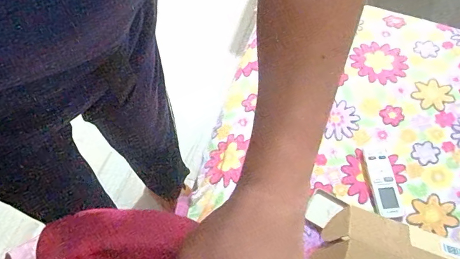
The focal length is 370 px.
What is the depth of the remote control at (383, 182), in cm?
75.0
